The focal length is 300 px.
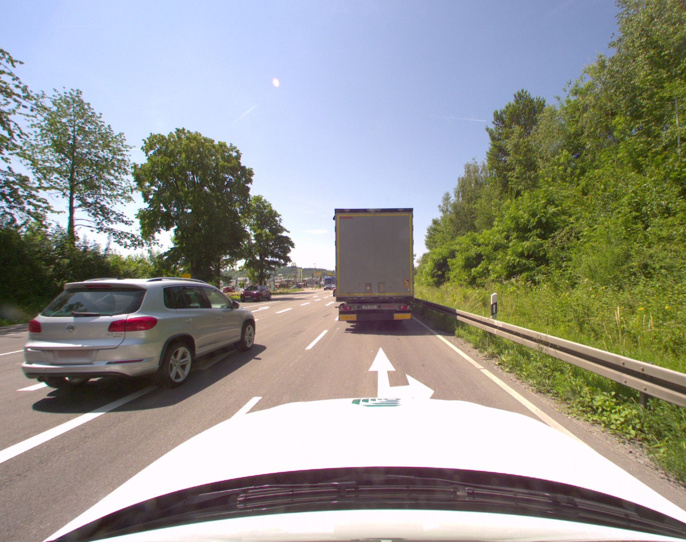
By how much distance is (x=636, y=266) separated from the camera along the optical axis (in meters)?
7.70

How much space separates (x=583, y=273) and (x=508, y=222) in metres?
6.18

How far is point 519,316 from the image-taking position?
10.2 meters

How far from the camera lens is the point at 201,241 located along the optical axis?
102 ft

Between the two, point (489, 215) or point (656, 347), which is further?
point (489, 215)

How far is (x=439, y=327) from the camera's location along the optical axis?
392 inches

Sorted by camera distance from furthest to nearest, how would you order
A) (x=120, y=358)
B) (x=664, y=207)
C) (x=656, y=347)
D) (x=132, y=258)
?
1. (x=132, y=258)
2. (x=664, y=207)
3. (x=656, y=347)
4. (x=120, y=358)

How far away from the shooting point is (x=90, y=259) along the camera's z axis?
2575cm

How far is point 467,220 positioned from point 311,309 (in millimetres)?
25161

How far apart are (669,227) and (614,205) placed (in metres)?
2.63

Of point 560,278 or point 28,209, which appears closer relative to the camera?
point 560,278

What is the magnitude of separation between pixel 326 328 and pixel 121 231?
25609mm

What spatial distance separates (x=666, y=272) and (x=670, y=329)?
7.86ft

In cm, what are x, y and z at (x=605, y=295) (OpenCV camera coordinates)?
(773, 71, 809)

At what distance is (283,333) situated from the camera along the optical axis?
9919 mm

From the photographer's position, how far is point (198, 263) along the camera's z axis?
3480cm

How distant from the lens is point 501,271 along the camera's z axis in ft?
52.4

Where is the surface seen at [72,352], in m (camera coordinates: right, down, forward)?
(-2.90, 0.89, 3.55)

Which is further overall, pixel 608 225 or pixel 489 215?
pixel 489 215

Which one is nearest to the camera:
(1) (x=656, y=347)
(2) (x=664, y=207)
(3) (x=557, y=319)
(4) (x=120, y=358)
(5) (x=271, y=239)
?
(4) (x=120, y=358)

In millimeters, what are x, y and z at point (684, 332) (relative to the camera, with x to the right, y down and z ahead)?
(6195, 1092, 4814)

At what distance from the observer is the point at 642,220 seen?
922 centimetres

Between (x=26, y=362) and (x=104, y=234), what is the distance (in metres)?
28.4
